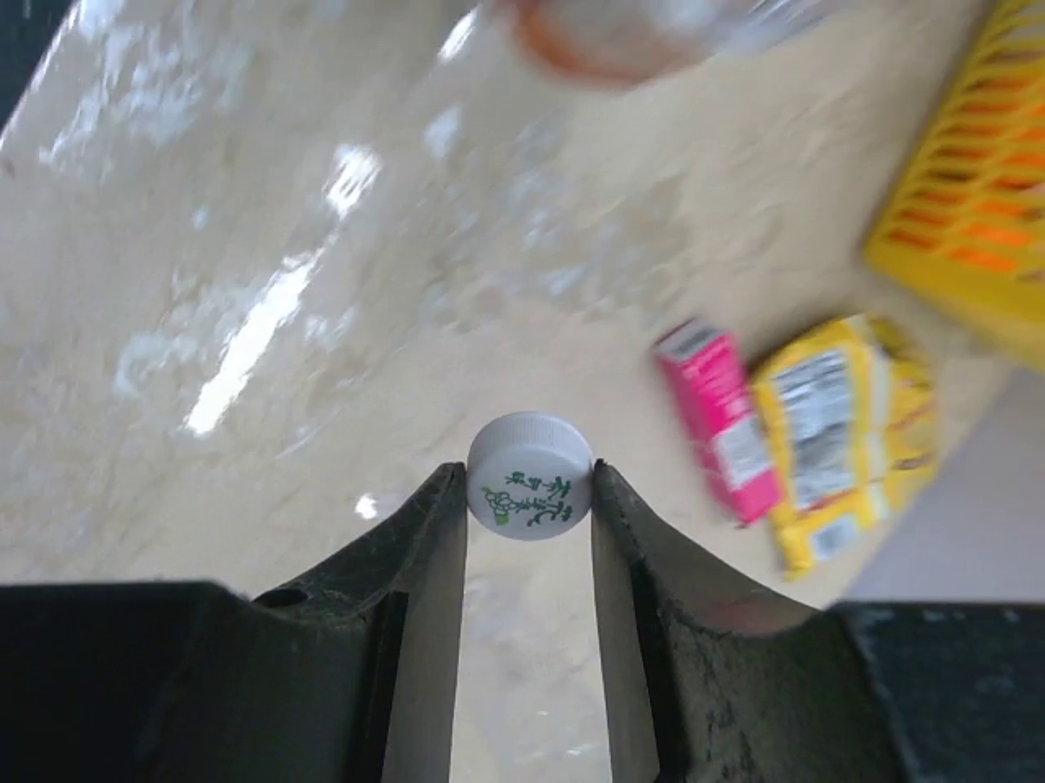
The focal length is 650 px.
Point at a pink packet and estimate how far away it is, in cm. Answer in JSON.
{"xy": [698, 358], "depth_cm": 38.5}
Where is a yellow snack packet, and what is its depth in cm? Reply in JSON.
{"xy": [846, 395], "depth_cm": 44.4}
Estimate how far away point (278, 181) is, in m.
0.29
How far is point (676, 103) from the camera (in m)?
0.35
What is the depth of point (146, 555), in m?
0.33
